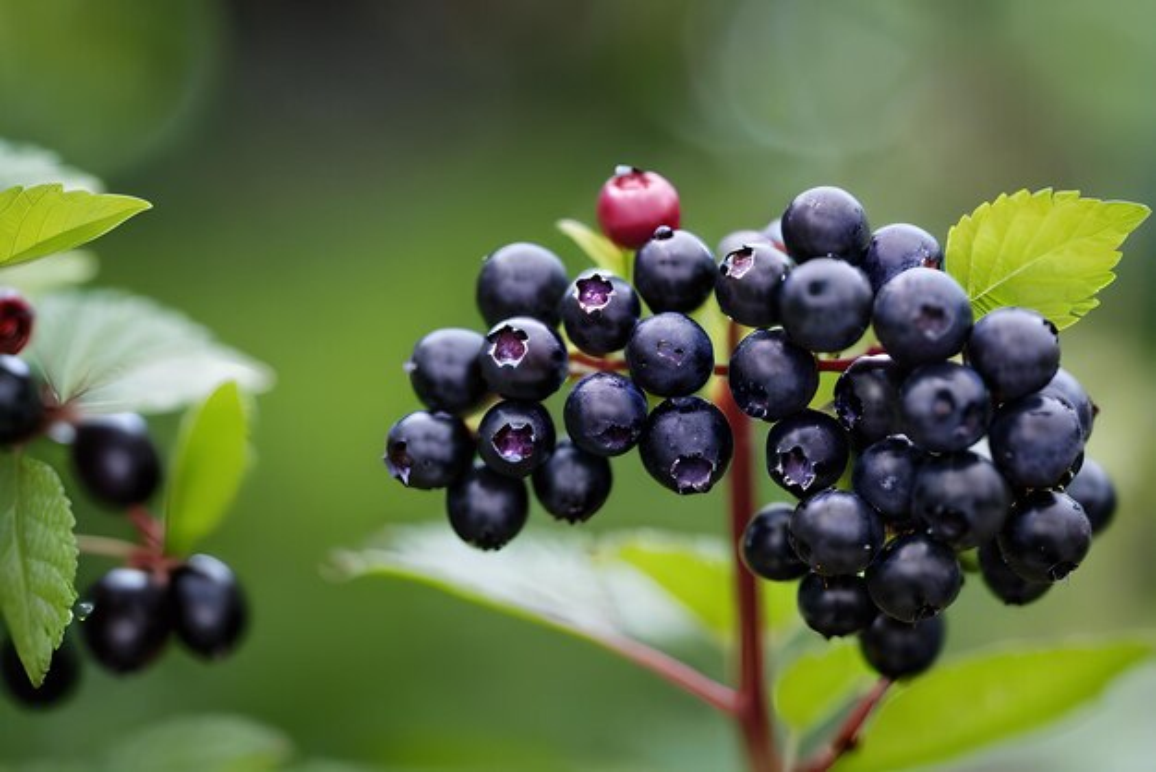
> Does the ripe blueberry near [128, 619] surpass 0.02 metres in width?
Nope.
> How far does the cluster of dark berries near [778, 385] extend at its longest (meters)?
0.061
